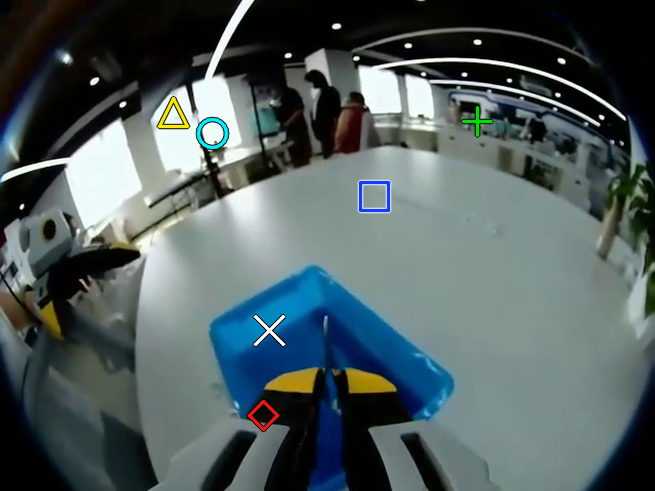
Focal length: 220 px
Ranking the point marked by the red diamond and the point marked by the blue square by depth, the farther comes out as the point marked by the blue square.
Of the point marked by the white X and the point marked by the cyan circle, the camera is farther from the point marked by the cyan circle.
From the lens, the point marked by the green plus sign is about 297 centimeters away.
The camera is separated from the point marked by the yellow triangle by 229 centimeters.
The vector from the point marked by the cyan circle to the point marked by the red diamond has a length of 422 centimeters.
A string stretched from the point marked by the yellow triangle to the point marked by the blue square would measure 410 centimeters.
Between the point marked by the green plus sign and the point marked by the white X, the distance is 508 centimeters.
